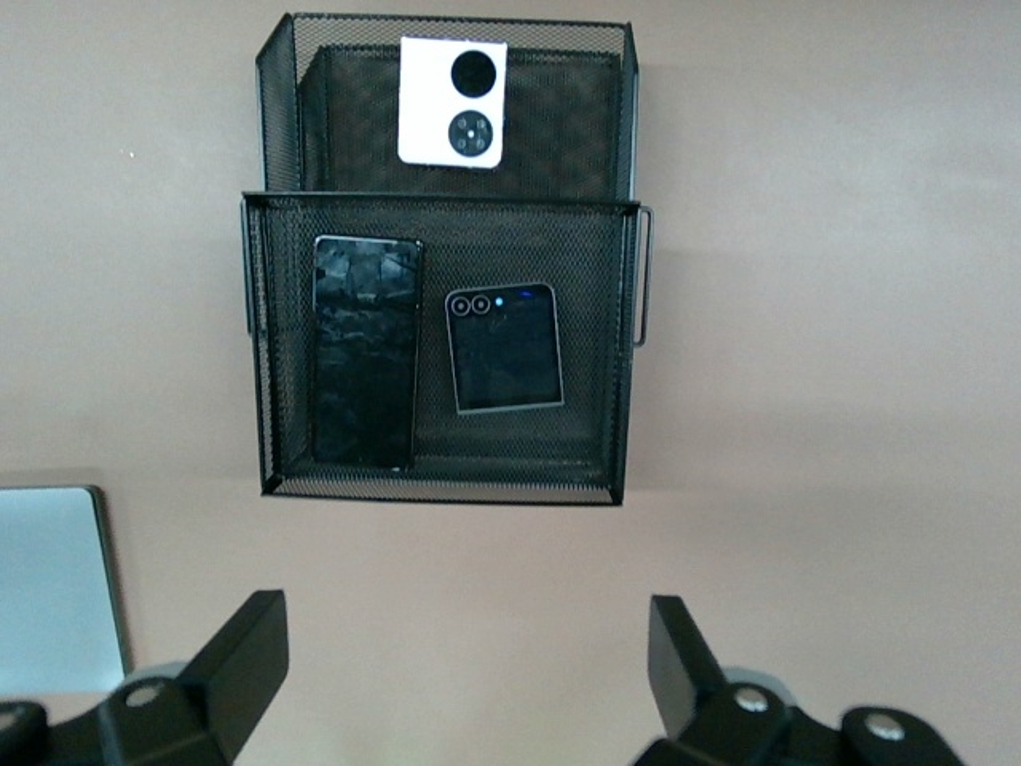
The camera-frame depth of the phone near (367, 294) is 0.405 meters.
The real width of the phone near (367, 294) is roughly 0.070 meters.
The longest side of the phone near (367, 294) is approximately 0.155 meters.
